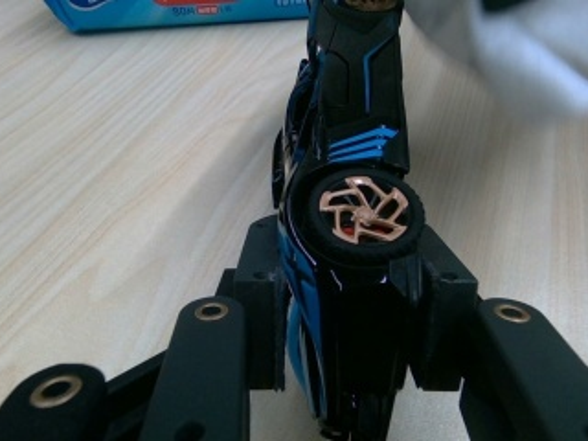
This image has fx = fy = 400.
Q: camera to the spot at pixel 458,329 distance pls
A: 7.1 centimeters.
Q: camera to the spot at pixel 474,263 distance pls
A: 14.0 centimeters.
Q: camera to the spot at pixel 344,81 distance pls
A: 9.1 centimeters.
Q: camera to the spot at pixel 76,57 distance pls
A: 24.5 centimeters.
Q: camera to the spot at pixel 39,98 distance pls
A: 22.0 centimeters.
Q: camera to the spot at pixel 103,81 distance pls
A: 22.7 centimeters.
